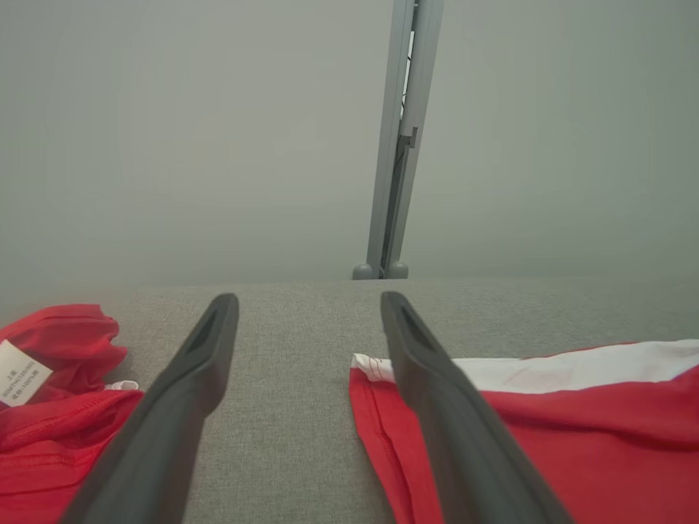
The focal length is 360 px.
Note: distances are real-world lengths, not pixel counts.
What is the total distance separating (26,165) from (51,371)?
571mm

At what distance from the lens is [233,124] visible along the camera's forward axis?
1.871 ft

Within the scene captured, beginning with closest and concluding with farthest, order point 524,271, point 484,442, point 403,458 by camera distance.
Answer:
point 484,442
point 403,458
point 524,271

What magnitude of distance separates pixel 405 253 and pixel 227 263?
361mm

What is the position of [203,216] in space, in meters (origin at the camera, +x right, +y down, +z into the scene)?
(-0.266, -0.083, 0.631)

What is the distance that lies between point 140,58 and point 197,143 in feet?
0.462

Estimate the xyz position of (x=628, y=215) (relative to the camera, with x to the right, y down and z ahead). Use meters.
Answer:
(0.566, -0.095, 0.758)

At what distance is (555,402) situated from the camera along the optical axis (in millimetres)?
239

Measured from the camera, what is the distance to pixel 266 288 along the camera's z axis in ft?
1.353

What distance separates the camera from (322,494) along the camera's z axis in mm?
197

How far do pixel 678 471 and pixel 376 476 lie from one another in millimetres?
175

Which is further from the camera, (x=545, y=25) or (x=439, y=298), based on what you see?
(x=545, y=25)

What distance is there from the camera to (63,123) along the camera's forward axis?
52.4 centimetres

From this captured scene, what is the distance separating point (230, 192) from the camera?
2.033ft

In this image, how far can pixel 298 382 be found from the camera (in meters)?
0.271

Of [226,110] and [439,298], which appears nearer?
[439,298]

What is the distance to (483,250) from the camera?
0.761 m

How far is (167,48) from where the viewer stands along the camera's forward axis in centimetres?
50.7

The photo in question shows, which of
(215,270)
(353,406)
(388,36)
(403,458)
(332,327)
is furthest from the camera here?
(215,270)

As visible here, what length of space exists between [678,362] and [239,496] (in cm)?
33.0

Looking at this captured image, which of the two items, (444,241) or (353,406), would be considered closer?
(353,406)

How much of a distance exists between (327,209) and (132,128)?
0.351 metres

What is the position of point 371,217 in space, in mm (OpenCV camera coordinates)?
(42, -85, 688)
